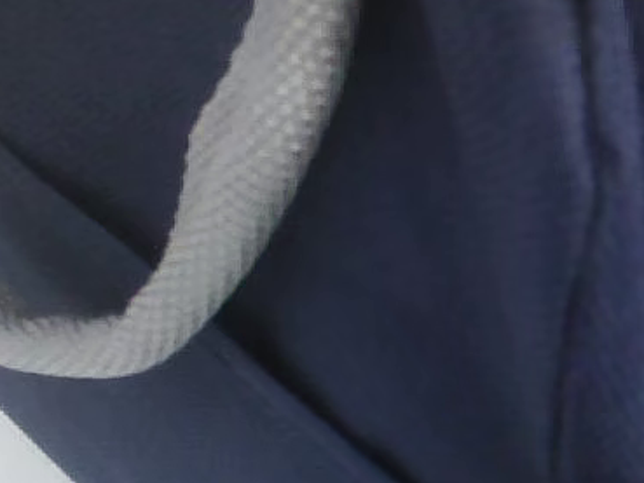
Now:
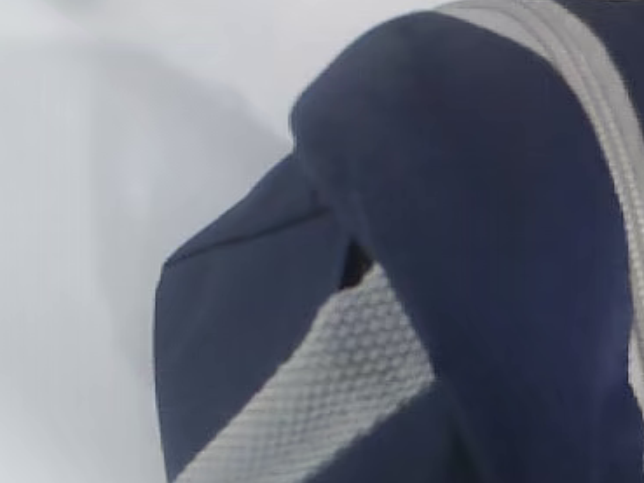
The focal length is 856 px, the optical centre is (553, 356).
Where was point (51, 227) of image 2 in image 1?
out of view
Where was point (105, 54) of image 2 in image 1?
out of view
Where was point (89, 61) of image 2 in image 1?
out of view
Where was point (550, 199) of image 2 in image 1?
out of view
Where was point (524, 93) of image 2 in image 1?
out of view
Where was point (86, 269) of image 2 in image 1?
out of view
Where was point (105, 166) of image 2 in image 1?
out of view
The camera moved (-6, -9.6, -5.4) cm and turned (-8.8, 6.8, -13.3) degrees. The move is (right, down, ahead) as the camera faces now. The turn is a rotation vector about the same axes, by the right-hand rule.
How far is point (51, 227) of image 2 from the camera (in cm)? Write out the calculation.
Match in image 1: out of view, so can't triangulate
Depth by eye ≈ 30.7 cm
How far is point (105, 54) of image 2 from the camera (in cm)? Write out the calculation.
Match in image 1: out of view, so can't triangulate
Depth by eye ≈ 31.6 cm
